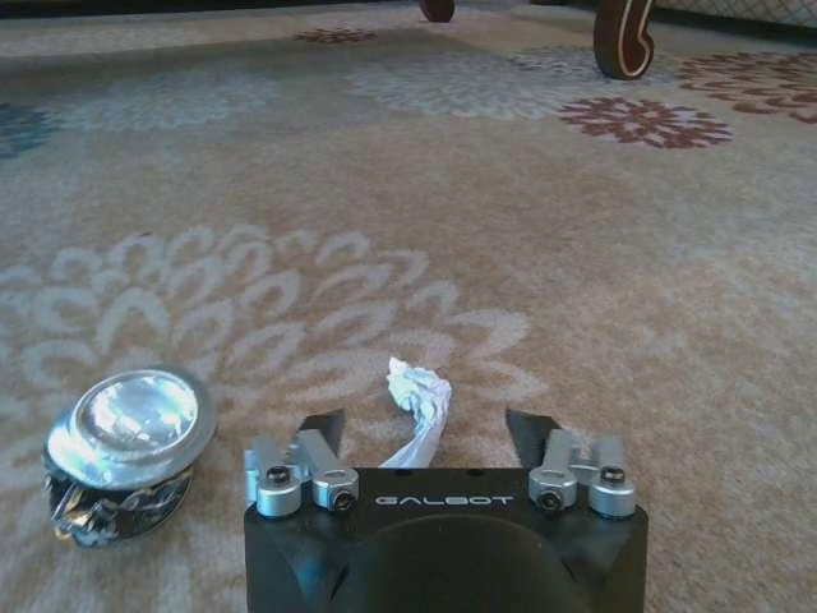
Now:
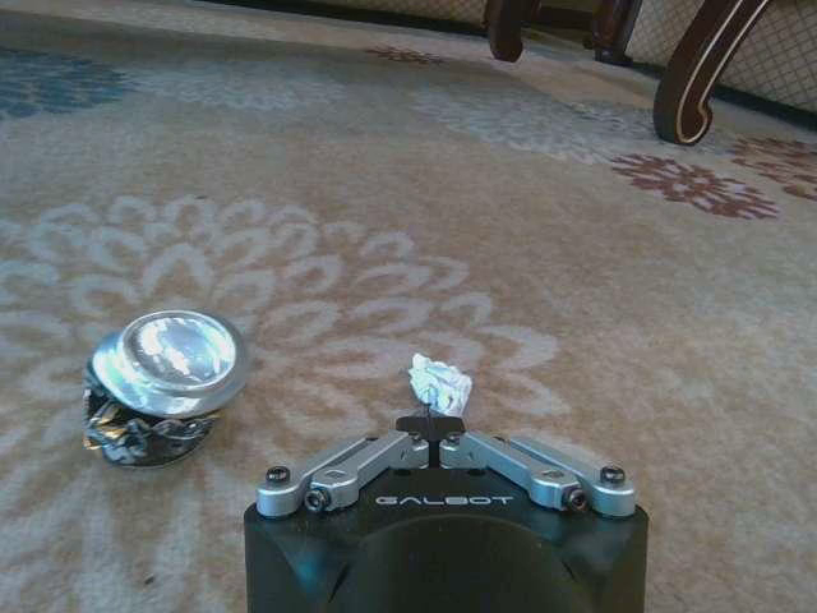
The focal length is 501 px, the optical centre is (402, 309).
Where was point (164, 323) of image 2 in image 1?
[115, 390]
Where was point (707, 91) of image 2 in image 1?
[645, 19]
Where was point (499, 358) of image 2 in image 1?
[471, 347]
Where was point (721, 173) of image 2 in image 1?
[670, 102]
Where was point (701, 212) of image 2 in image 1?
[655, 149]
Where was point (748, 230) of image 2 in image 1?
[704, 159]
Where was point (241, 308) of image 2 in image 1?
[203, 347]
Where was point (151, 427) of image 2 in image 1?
[119, 505]
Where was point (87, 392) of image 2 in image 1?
[47, 480]
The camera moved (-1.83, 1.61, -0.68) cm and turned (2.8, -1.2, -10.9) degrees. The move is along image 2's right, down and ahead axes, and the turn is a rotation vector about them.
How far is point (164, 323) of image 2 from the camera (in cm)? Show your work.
In image 1: (115, 390)
Lens distortion: small
Corrected for the turn = (115, 390) rotated by (-2.8, 1.2, 10.9) degrees = (115, 359)
Disparity in x = 115 − 164 = -49 px
Pixels from centre = 115 − 402 = -287 px
Depth = (focal length × move right − pixels from centre × move ahead) / disparity = (501 × (-1.83) − (-287) × (-0.68)) / (-49) = (-916.83 − 195.16) / (-49) = -1111.99 / (-49) = 22.7 cm
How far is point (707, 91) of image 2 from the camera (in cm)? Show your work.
In image 1: (645, 19)
Lens distortion: small
Corrected for the turn = (645, 19) rotated by (-2.8, 1.2, 10.9) degrees = (700, 98)
Disparity in x = 700 − 707 = -7 px, too small to triangulate
Depth by eye ≈ 81.8 cm
